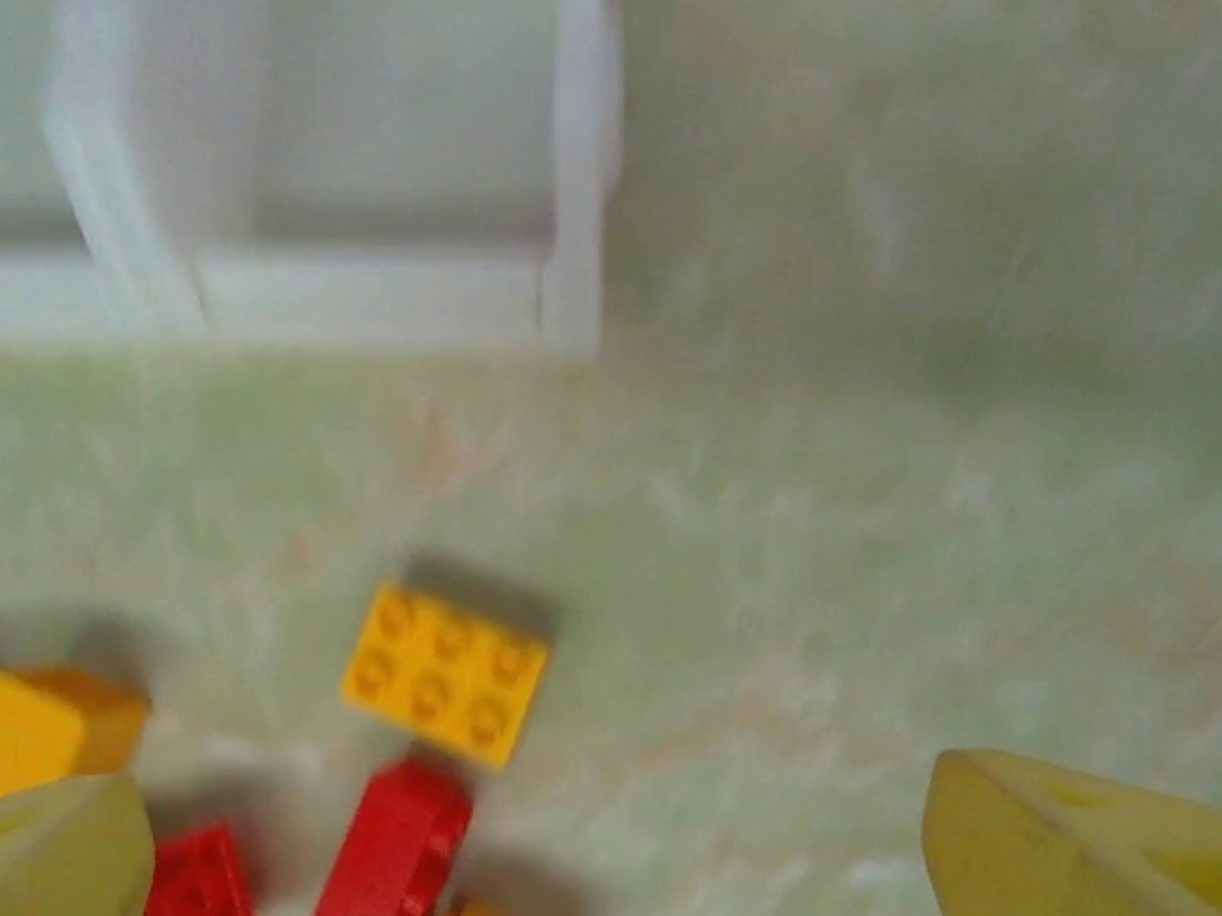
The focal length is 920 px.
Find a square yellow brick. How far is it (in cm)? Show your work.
Location: (446, 674)
Edges: (358, 638), (528, 708)
Span in pixels = √((528 − 358)² + (708 − 638)²) = 184 px
Real span ≈ 4.8 cm
Depth = focal length × real span / span in pixels = 920 × 4.8 / 184 = 24.0 cm
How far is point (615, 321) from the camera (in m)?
0.266
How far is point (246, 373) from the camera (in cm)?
28.0
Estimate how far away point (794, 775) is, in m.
0.238
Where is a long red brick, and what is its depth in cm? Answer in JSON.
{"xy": [373, 888], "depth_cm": 21.8}
